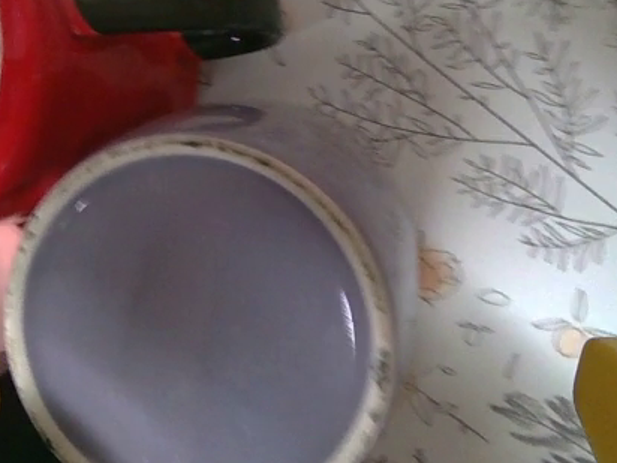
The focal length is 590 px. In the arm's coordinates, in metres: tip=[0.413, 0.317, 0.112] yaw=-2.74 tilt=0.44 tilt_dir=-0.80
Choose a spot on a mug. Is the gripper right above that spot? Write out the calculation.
Mug: at (211, 298)
Going straight down, the gripper lands at: (293, 351)
Offset right in the image ~ -0.015 m
Offset up in the image ~ 0.008 m
Image right, in the arm's axes = (cos(yaw), sin(yaw)) = (cos(-2.74), sin(-2.74)) = (-0.920, -0.391)
Image up, in the arm's axes = (-sin(yaw), cos(yaw)) = (0.391, -0.920)
Move = offset right * image right + offset up * image up = -0.015 * (-0.920, -0.391) + 0.008 * (0.391, -0.920) = (0.017, -0.001) m
Goal = tip + move = (0.413, 0.317) + (0.017, -0.001) = (0.430, 0.316) m
Length of the move = sqrt(0.017**2 + (-0.001)**2) = 0.017 m
Lined up (within 0.02 m)? 0.017 < 0.02, so yes
